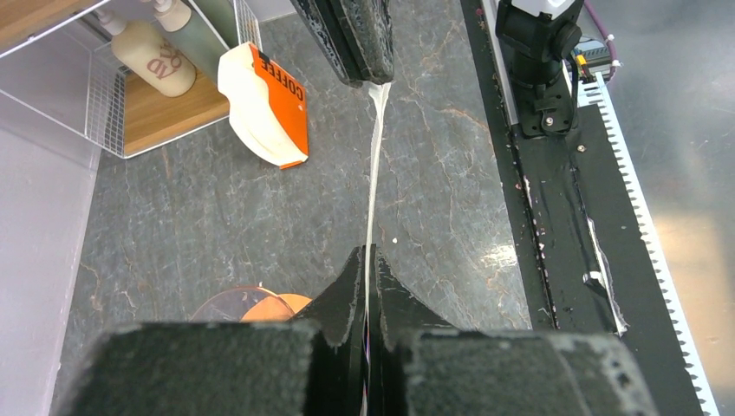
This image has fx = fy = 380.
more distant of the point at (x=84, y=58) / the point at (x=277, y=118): The point at (x=84, y=58).
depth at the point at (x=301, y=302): 357 millimeters.
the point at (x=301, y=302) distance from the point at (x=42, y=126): 606 millimeters.
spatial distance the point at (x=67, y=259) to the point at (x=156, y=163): 217 millimeters.
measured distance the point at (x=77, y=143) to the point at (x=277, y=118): 440 millimeters.
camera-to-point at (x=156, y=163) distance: 669 millimeters.
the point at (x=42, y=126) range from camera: 628 millimeters.
